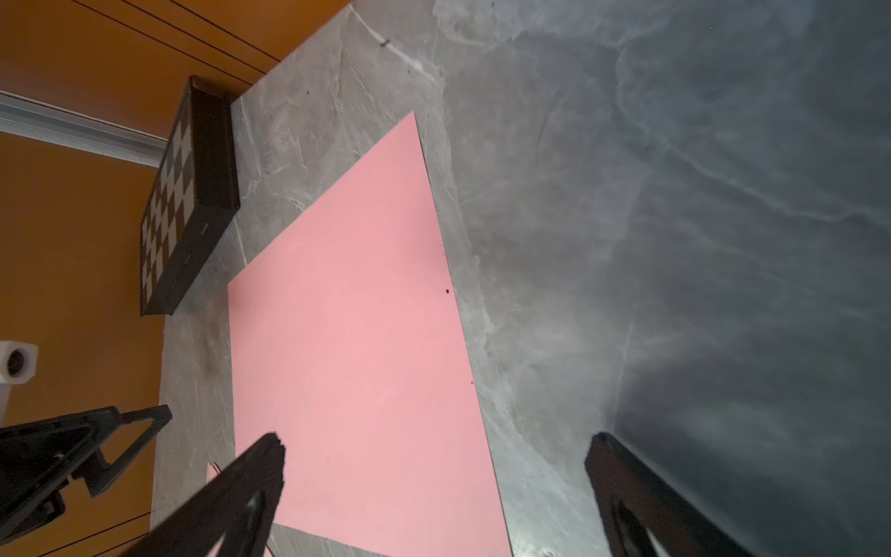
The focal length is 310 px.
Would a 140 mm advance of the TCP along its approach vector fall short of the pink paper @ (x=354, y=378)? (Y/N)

N.

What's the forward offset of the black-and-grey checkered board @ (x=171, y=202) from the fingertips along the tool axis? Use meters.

Something like 0.310 m.

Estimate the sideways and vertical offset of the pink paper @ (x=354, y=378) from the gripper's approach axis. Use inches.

It's 2.1 in left and 2.1 in down.

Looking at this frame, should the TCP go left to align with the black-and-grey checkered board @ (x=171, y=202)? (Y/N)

Y.

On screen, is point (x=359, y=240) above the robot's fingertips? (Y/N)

Y.

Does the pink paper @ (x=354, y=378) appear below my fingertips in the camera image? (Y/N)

N.

